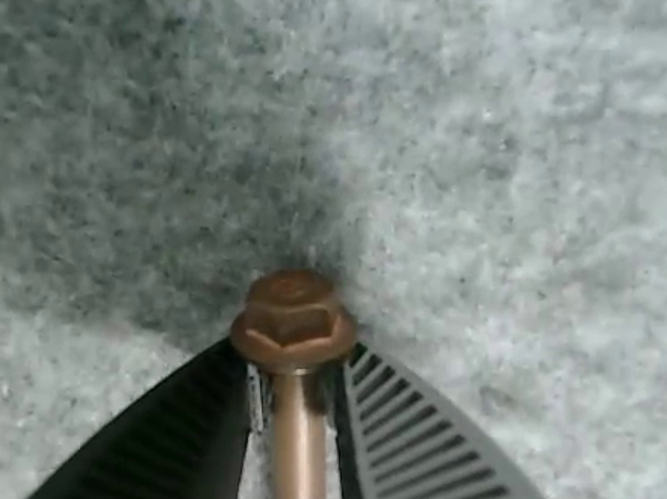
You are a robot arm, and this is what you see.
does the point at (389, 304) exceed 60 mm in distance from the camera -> yes
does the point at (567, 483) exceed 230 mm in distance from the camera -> no
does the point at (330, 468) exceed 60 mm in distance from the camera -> yes
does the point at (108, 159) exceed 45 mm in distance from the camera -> yes
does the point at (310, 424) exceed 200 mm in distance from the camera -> no
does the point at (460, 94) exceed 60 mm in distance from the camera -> yes
